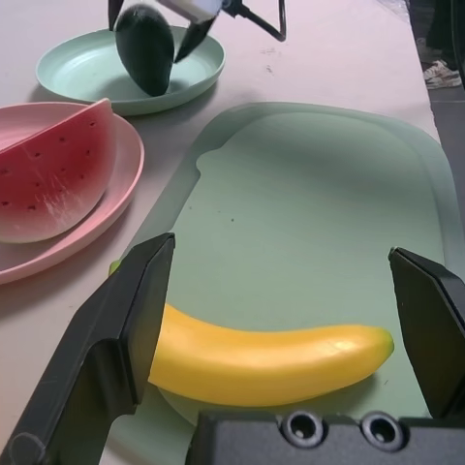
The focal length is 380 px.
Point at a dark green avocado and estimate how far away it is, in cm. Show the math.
Pixel: (144, 39)
Endpoints: (117, 49), (173, 49)
Size in the image = 173 - 117 = 56 px
True size ≈ 4.9 cm
Distance from the camera = focal length * true size / size in the image = 380 * 4.9 / 56 = 33.3 cm
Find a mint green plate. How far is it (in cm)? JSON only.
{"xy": [81, 70], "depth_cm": 40.2}
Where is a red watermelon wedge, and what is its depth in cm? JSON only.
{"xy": [30, 191], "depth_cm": 20.4}
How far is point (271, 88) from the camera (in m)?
0.387
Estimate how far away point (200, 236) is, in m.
0.246
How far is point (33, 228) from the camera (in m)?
0.217
